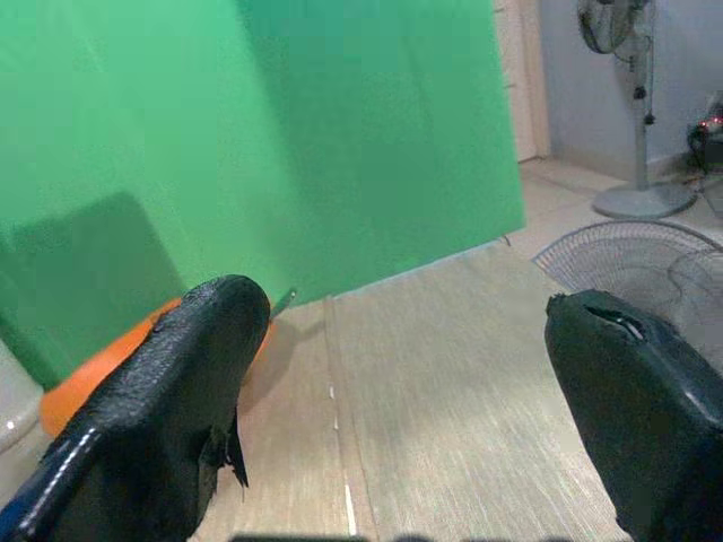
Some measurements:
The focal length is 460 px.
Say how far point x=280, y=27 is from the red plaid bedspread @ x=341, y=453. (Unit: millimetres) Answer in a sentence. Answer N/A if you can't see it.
N/A
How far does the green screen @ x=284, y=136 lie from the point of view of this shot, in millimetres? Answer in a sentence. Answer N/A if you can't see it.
The distance from the camera to the green screen @ x=284, y=136 is 445 millimetres.
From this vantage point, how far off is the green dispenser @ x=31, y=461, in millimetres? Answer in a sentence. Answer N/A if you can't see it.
N/A
